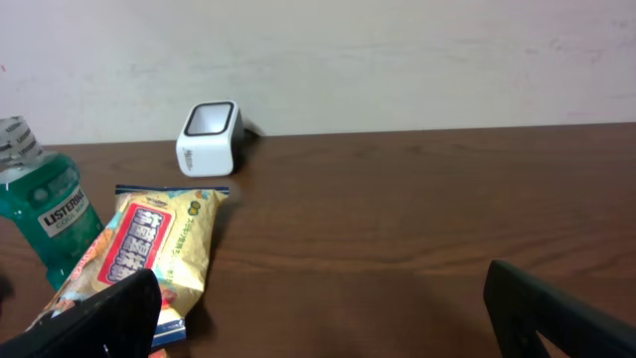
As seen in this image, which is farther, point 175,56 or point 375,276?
point 175,56

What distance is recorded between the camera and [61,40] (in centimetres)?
57.4

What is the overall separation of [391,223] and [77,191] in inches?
13.13

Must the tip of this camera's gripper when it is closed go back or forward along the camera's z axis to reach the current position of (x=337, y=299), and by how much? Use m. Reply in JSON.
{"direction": "forward", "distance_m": 0.199}

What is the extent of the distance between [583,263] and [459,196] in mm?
141

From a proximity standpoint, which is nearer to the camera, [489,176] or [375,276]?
[375,276]

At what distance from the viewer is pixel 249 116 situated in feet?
2.006

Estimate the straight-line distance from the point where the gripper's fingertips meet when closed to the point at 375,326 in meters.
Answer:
0.201

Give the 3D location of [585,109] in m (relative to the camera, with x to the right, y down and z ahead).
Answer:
(0.458, -0.114, 0.540)

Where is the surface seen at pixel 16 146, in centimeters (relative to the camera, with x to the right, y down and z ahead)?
(-25.0, -2.6, 26.7)

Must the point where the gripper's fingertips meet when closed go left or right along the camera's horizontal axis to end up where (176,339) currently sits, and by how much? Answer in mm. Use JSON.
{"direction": "left", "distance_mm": 103}

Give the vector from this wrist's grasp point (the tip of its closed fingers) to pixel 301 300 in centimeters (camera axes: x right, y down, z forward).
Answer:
(-1.2, 7.9, 20.2)

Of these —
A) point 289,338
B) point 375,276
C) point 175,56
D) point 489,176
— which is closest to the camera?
point 289,338

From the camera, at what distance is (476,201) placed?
0.399 metres

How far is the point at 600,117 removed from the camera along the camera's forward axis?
0.544 m

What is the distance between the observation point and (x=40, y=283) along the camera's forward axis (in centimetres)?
34.5

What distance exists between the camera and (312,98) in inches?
22.90

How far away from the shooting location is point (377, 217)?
391 mm

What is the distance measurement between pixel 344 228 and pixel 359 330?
13.2 cm

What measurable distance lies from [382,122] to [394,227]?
270mm

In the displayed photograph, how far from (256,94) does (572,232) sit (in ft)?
1.640

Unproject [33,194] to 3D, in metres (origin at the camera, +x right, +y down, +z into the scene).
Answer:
(-0.243, 0.015, 0.275)

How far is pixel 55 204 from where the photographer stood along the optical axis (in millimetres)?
291

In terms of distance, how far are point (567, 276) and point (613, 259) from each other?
0.056 m

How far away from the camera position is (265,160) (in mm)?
546

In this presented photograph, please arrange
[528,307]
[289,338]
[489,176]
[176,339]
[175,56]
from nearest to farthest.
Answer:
[528,307], [176,339], [289,338], [489,176], [175,56]

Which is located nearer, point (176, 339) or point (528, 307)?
point (528, 307)
